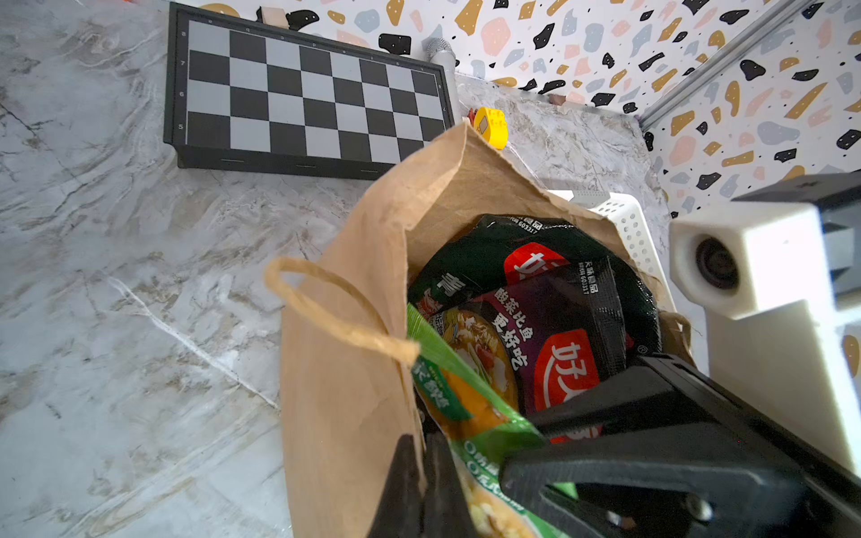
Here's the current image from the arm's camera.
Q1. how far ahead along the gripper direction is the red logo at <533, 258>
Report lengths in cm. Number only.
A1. 12.8

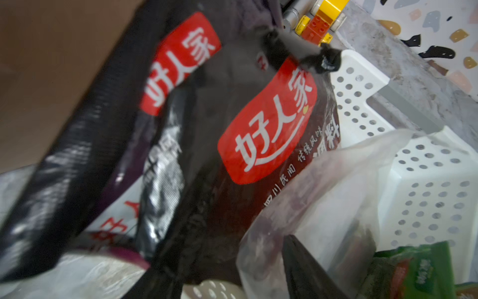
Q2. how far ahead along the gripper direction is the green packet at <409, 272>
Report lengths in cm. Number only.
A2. 1.9

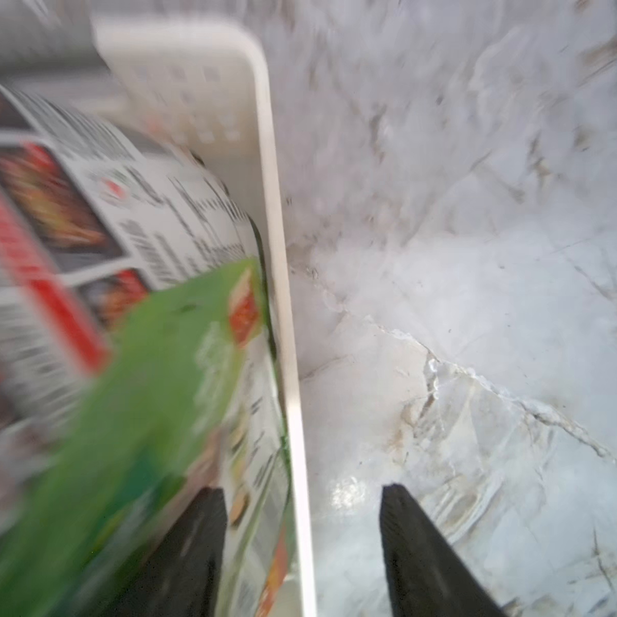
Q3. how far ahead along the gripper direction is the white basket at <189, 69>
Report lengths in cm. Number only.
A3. 10.8

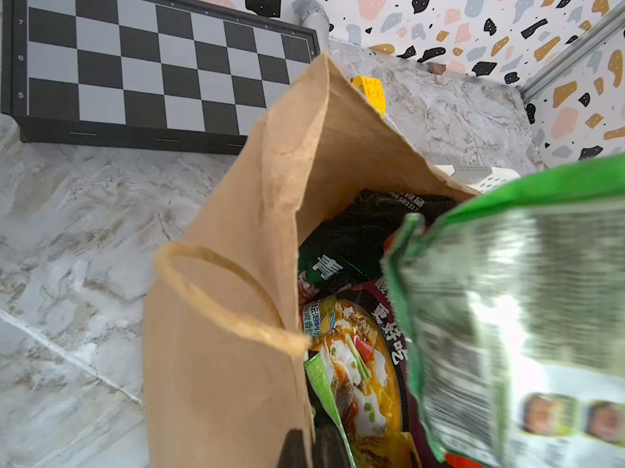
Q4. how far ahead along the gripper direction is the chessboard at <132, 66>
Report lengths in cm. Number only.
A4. 33.1

